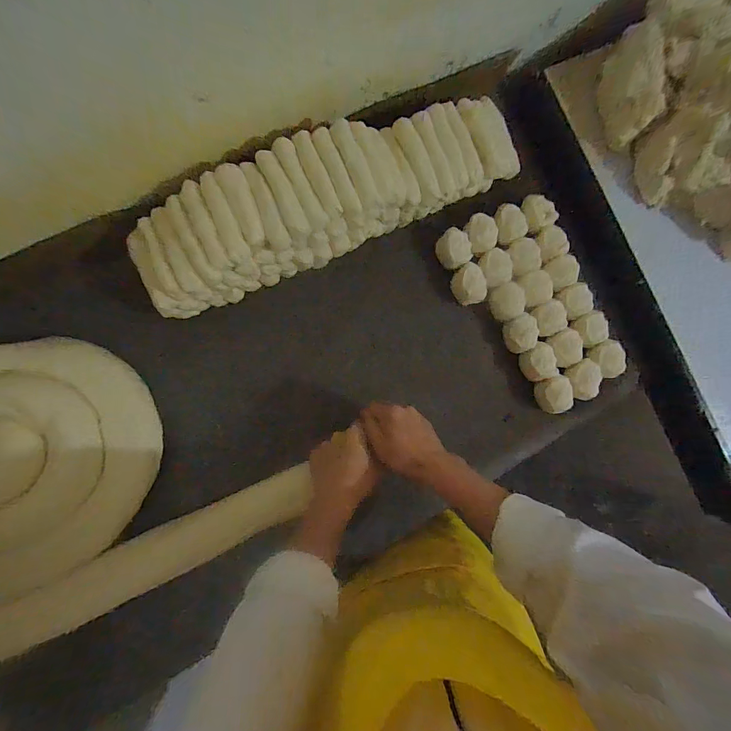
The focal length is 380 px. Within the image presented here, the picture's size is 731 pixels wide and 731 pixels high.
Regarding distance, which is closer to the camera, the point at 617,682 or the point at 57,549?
the point at 617,682

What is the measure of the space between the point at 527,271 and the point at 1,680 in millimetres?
873

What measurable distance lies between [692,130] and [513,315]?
36.0cm

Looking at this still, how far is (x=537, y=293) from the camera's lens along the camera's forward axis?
0.63m

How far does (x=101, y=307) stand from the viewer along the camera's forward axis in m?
0.58

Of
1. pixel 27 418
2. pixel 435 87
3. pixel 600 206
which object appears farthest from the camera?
pixel 600 206

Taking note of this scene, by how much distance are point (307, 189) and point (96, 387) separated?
0.38 m

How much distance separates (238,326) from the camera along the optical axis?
0.71 metres

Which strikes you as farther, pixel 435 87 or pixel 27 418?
pixel 435 87

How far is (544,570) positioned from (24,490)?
0.61 metres

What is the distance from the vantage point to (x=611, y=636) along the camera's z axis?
31.3 cm

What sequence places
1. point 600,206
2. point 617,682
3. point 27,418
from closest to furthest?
point 617,682 → point 27,418 → point 600,206

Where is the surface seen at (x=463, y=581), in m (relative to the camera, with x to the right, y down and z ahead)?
(0.135, 0.296, 0.525)

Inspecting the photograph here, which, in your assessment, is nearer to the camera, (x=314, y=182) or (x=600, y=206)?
(x=314, y=182)

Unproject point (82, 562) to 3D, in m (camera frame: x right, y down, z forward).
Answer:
(-0.368, 0.256, 0.498)

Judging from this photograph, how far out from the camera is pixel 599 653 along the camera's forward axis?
1.030ft

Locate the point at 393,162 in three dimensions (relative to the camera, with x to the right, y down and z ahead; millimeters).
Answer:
(40, -289, 546)

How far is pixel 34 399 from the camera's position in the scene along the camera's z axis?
48.2 cm

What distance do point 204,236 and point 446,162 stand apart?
354mm

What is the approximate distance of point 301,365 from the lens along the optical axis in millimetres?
741

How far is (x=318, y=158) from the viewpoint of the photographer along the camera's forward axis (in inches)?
19.45

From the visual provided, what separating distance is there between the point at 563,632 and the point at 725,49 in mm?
768

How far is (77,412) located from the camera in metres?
0.50
